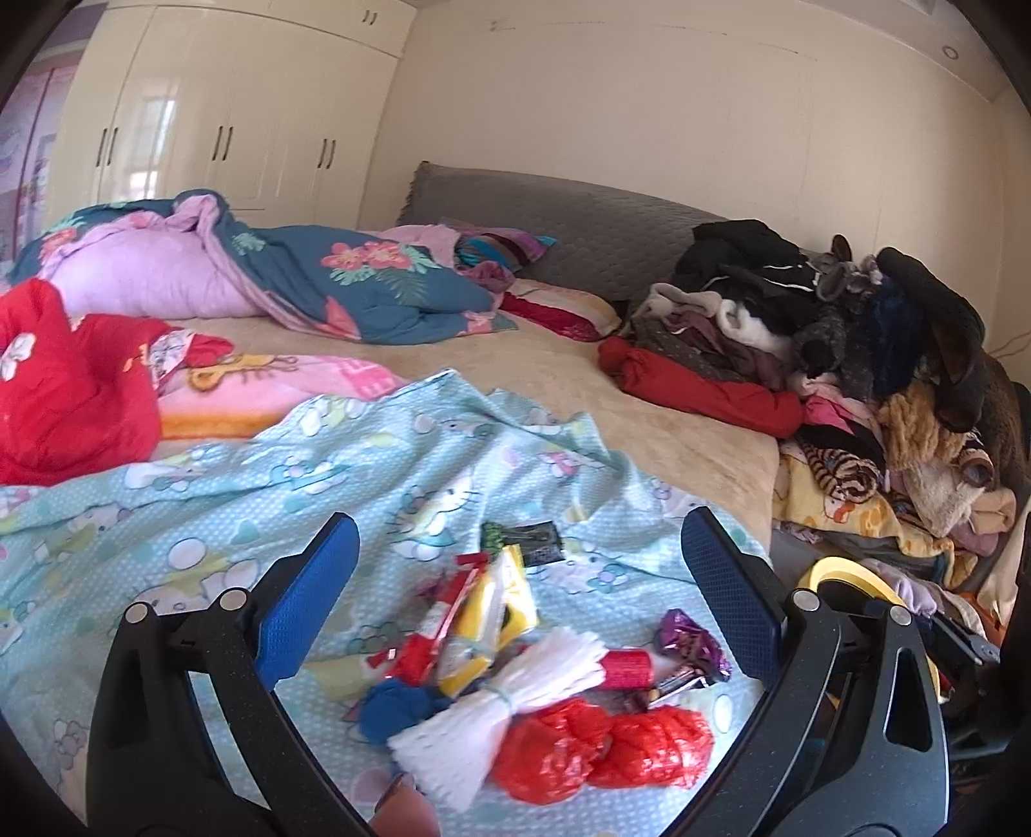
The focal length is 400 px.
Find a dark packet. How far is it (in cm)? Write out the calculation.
Location: (538, 541)
Edges: (479, 545), (562, 543)
Apparent size = √((562 - 479)² + (545 - 543)²) = 83 px
Real size ≈ 7.3 cm
Distance from the camera = focal length × real size / apparent size = 400 × 7.3 / 83 = 35.2 cm
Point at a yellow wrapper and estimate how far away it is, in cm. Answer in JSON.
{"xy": [489, 611], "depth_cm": 23.8}
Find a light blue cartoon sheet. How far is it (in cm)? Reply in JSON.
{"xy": [192, 489], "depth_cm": 26.3}
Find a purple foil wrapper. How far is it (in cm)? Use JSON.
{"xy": [693, 640], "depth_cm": 25.5}
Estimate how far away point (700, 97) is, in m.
1.274
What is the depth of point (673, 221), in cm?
140.5
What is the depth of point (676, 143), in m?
1.423
